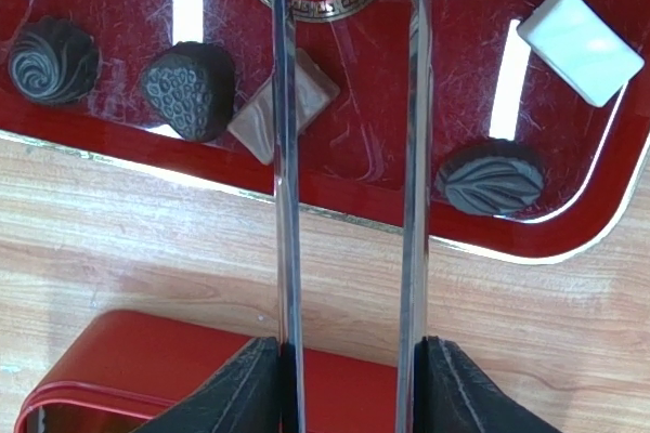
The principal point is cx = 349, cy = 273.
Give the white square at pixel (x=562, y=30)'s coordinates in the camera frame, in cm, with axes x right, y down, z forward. (6.4, -7.3, 21.0)
